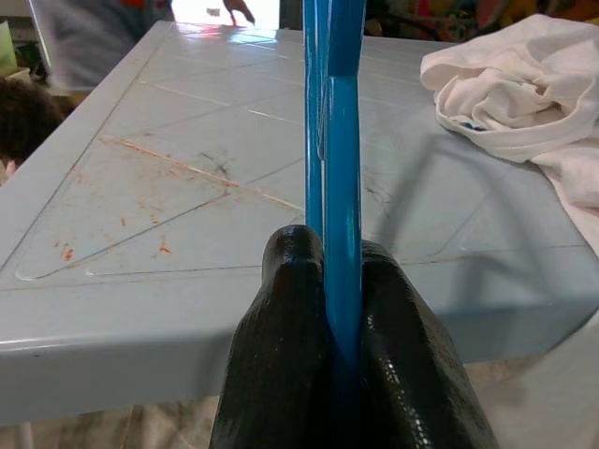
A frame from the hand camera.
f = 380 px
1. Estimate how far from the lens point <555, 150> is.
About 269 millimeters from the camera.
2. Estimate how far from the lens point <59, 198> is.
About 204 millimeters from the camera.
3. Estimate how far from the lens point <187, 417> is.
About 846 millimeters from the camera.
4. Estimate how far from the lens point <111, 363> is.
About 148 millimeters from the camera.
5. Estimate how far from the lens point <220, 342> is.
About 147 millimeters from the camera.
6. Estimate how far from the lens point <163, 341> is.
About 144 millimeters from the camera.
